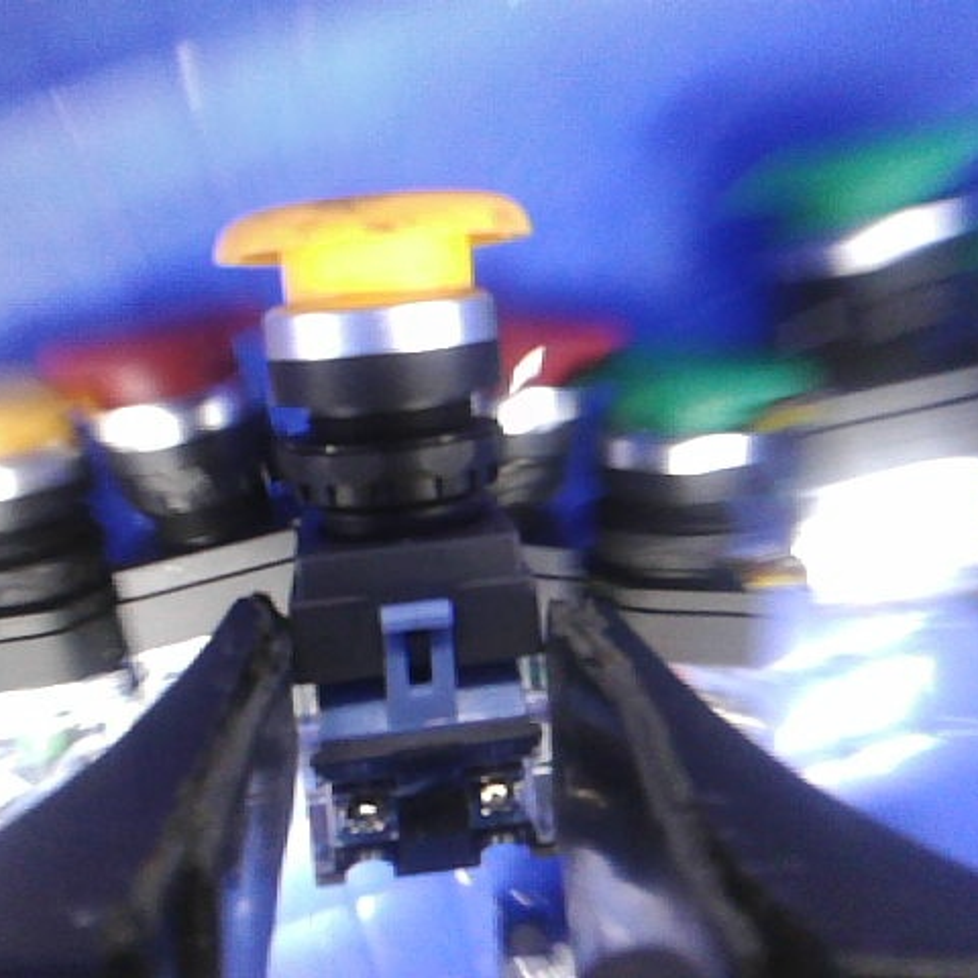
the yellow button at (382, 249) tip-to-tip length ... 4 centimeters
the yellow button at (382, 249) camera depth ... 11 centimeters
